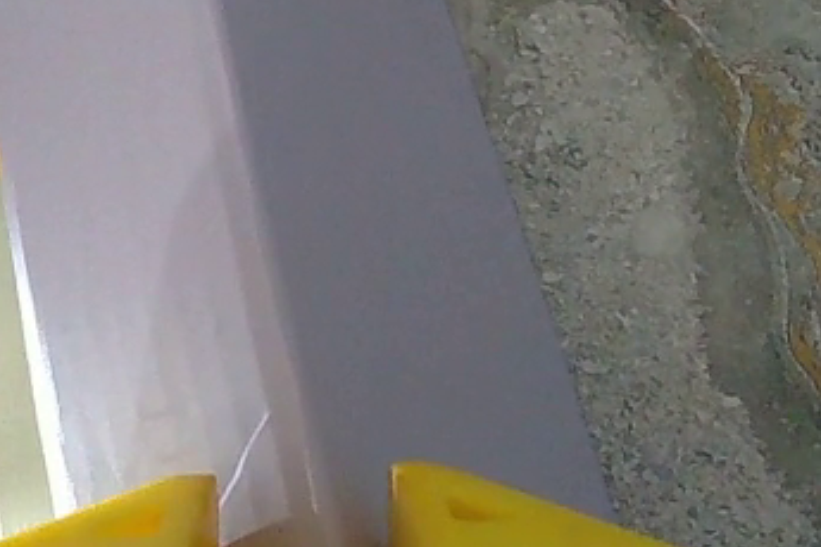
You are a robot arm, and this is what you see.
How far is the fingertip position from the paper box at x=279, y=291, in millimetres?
The fingertips are 23 mm from the paper box at x=279, y=291.

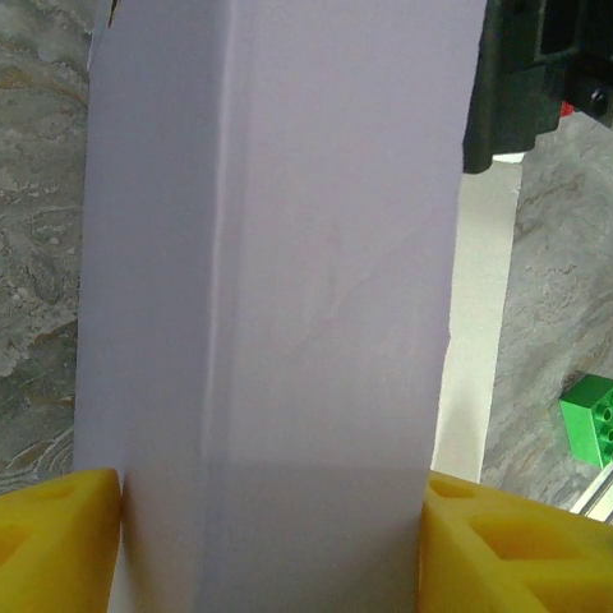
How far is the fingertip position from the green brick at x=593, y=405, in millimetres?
The fingertips are 296 mm from the green brick at x=593, y=405.

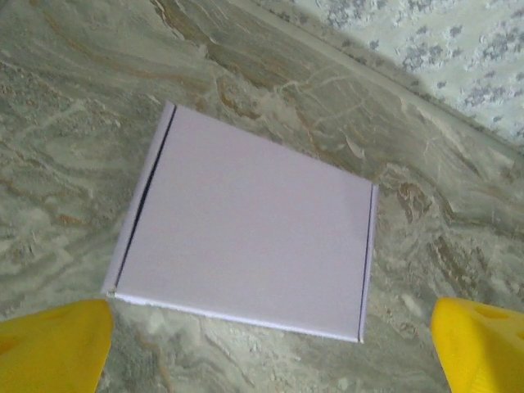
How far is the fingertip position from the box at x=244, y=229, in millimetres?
The fingertips are 150 mm from the box at x=244, y=229.

